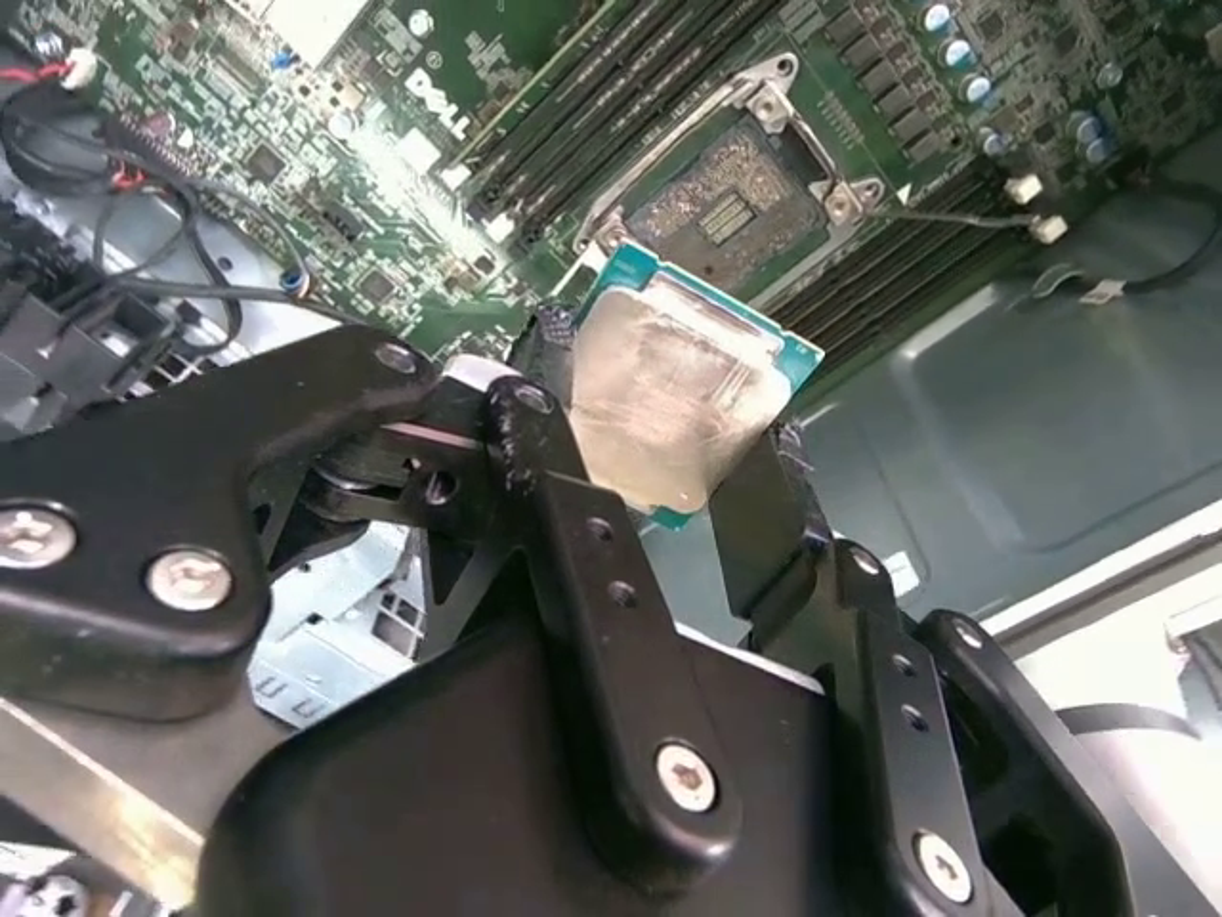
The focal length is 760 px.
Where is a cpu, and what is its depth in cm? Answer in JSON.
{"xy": [669, 402], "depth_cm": 14.5}
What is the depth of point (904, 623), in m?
0.115
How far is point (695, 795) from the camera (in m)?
0.061
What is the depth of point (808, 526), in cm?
12.7
